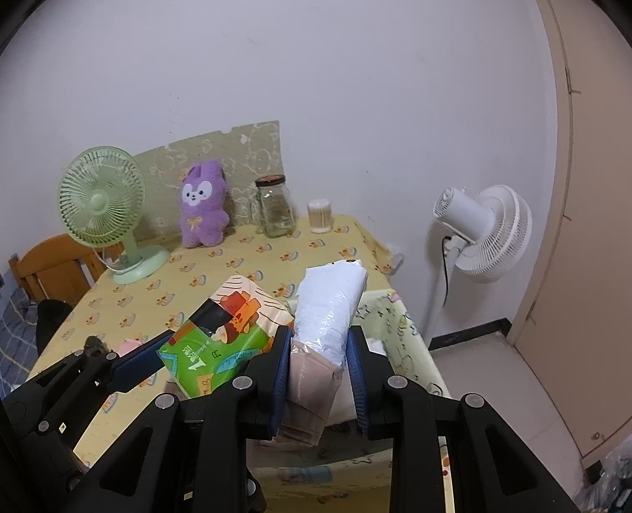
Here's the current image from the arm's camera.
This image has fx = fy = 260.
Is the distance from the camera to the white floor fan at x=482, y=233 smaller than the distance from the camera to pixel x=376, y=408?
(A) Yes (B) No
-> (B)
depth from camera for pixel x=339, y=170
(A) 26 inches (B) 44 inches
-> (A)
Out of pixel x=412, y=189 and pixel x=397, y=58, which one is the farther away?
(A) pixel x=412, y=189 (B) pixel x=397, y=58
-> (A)
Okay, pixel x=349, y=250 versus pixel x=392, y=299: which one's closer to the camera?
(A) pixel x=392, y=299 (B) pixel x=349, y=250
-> (A)
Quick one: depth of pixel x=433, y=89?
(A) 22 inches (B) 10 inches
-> (A)
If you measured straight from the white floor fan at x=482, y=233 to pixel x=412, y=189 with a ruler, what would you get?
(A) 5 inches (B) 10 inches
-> (B)
